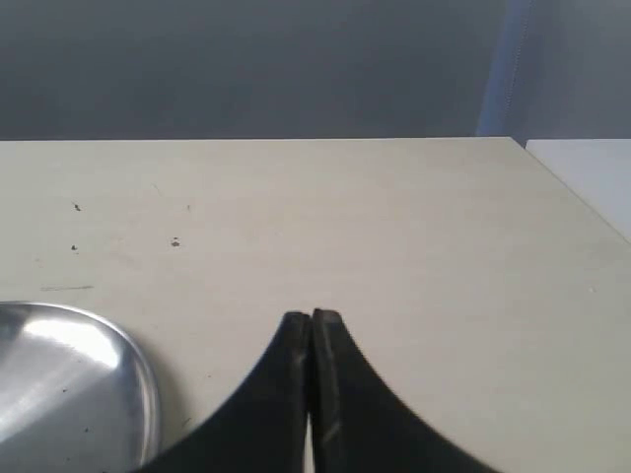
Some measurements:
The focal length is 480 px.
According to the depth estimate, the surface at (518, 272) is 459 mm from the camera.
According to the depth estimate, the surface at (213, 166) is 619 mm from the camera.
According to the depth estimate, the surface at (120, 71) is 774 mm from the camera.
